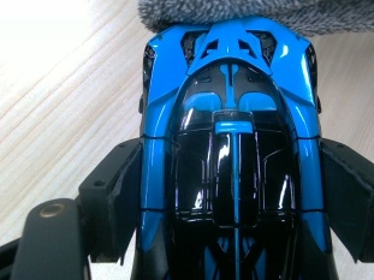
In the depth comparison of the spot at x=175, y=88 and the spot at x=236, y=240, the closer one is the spot at x=236, y=240.
Along the camera's viewing axis, the grey cloth at x=283, y=12 is 10 cm out.
The estimated distance from the grey cloth at x=283, y=12 to the spot at x=175, y=88 is 6 cm.
The range from the camera to the spot at x=89, y=72 is 19 cm.
Given the spot at x=278, y=62 and the spot at x=17, y=172, the farther one from the lens is the spot at x=17, y=172.
Along the camera's viewing axis, the spot at x=350, y=140 is 17 cm out.
From the lens, the spot at x=198, y=254 is about 7 cm away.
